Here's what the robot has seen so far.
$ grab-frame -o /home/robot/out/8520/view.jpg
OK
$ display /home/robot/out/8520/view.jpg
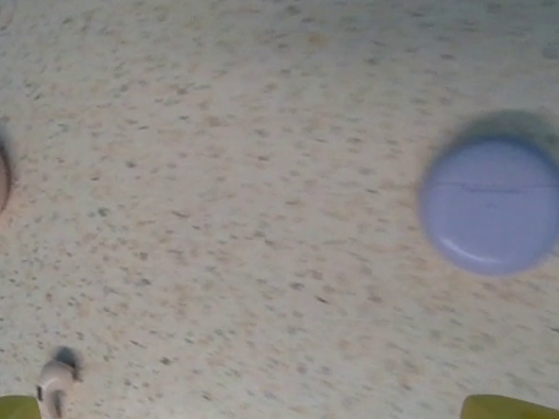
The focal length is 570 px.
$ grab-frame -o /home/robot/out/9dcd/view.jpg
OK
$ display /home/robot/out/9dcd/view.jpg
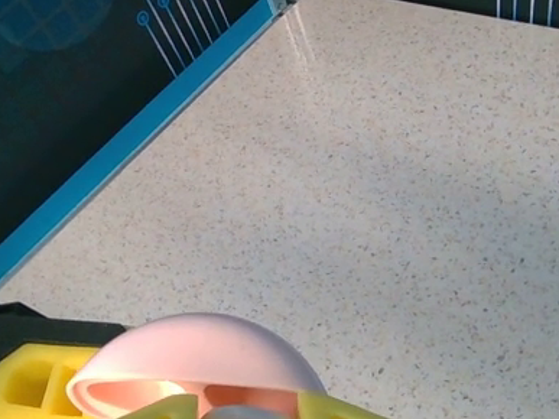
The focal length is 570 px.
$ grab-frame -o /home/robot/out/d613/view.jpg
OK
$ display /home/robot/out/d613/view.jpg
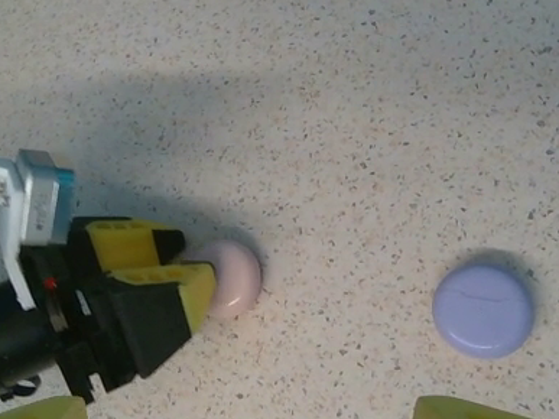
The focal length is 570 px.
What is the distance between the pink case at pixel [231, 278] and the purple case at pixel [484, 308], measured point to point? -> Straight line: 141 mm.
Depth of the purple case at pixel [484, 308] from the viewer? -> Roughly 293 mm from the viewpoint.
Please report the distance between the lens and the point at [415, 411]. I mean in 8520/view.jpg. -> 223 mm or so.
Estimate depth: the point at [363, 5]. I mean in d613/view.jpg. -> Close to 383 mm.
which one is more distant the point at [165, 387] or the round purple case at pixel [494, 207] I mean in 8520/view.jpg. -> It's the point at [165, 387].
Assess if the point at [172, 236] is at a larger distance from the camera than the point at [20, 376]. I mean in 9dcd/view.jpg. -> Yes.
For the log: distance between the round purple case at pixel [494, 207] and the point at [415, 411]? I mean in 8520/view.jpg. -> 86 mm
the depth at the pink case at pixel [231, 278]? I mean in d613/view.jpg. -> 341 mm from the camera.
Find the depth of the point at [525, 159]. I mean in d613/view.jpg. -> Around 323 mm.
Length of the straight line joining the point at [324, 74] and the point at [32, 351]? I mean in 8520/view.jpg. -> roughly 192 mm
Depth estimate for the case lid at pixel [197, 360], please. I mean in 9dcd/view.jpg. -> 93 mm or so.
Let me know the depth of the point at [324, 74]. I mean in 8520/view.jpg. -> Looks like 231 mm.
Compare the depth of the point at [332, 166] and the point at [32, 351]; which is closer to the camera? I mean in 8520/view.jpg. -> It's the point at [332, 166].
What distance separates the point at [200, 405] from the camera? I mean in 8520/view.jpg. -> It's about 247 mm away.
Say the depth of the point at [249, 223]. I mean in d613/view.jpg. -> I'd estimate 374 mm.
